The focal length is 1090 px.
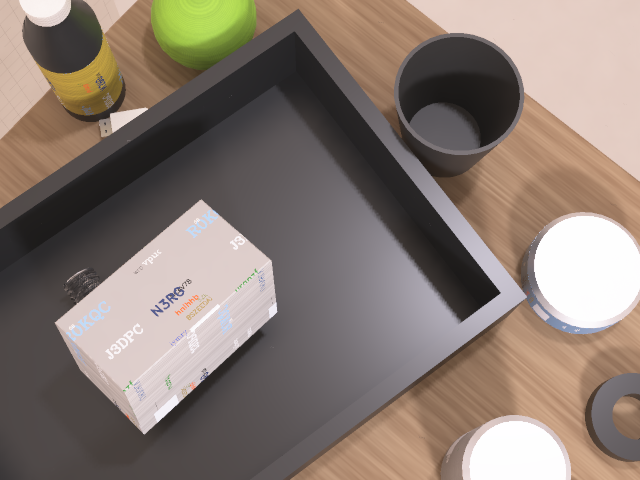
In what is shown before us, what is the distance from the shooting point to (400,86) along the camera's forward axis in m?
0.752

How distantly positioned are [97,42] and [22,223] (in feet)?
0.443

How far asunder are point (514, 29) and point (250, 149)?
3.779ft

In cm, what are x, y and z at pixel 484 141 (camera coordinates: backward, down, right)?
(-81.5, -7.4, 12.3)

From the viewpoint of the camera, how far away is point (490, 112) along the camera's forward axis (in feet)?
2.631

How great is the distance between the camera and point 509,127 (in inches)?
28.95

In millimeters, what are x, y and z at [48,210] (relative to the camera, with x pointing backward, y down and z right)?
(-761, -21, -190)

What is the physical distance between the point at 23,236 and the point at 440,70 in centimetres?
32.3

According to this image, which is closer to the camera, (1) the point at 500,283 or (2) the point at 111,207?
(1) the point at 500,283

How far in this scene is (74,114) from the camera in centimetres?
82.4

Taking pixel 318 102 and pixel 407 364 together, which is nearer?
pixel 407 364

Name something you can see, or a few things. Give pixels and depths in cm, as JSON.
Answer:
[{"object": "cup", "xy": [456, 101], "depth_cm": 83.0}, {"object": "can", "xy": [582, 273], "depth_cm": 77.1}]

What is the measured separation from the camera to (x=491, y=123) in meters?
0.802

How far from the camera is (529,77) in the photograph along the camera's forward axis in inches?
72.78

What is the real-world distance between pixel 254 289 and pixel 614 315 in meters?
0.259

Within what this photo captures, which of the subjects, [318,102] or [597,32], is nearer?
[318,102]

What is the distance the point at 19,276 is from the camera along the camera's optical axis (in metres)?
0.801

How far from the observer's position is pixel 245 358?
787 millimetres
